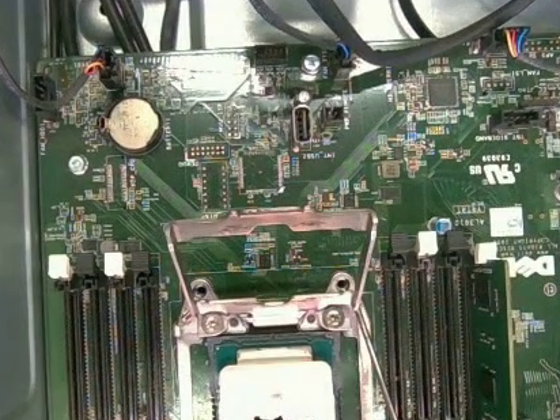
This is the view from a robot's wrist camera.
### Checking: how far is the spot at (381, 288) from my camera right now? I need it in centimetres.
21.5cm

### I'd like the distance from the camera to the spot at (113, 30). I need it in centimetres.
23.1cm

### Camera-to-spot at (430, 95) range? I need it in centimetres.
22.3cm

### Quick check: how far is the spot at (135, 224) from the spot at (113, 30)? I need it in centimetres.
8.6cm

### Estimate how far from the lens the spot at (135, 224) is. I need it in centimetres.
21.4cm

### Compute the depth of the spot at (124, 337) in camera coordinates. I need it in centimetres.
20.8cm

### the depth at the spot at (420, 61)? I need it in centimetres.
22.4cm

